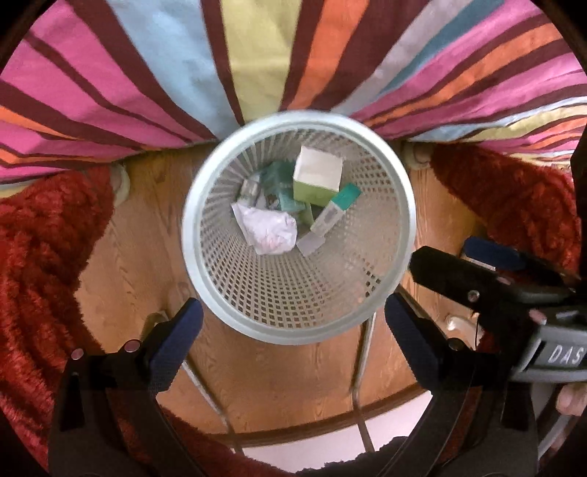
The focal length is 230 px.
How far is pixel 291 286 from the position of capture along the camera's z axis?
0.322 m

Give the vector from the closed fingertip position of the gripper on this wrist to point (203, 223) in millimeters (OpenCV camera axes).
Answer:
(-84, -50, 68)

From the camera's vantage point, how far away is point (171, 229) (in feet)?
1.250

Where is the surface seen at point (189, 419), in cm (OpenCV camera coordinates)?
(-35.1, 61.1, 52.1)

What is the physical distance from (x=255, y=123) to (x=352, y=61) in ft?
0.328

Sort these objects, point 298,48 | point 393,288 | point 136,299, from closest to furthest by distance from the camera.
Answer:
1. point 298,48
2. point 393,288
3. point 136,299

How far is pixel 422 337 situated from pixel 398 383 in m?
0.887

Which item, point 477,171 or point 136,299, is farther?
point 136,299

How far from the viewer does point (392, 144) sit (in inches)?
16.67

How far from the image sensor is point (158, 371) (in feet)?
0.199

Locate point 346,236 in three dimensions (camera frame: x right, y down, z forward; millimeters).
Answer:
(83, -5, 346)

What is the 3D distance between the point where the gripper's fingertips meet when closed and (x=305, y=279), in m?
0.209

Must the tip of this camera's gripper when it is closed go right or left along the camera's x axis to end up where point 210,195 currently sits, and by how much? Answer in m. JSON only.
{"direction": "left", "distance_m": 0.075}

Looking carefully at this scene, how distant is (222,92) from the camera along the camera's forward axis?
0.349 feet

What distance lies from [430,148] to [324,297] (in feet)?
1.110

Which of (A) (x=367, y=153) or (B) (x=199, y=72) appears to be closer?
(B) (x=199, y=72)

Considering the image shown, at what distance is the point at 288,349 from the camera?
1.671ft

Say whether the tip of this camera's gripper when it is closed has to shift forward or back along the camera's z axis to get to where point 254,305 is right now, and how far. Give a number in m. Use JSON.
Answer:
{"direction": "forward", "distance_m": 0.128}

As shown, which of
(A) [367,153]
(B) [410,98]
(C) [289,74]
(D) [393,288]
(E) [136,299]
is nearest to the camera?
(C) [289,74]

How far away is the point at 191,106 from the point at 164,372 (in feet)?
0.472

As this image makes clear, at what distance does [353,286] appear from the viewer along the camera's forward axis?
28.5 cm

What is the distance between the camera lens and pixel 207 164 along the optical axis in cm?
16.6

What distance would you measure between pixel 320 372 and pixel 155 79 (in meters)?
0.679

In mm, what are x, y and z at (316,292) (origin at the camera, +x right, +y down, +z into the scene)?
(31, 73, 305)

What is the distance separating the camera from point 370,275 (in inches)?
10.84

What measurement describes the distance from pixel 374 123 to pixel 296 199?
0.511ft
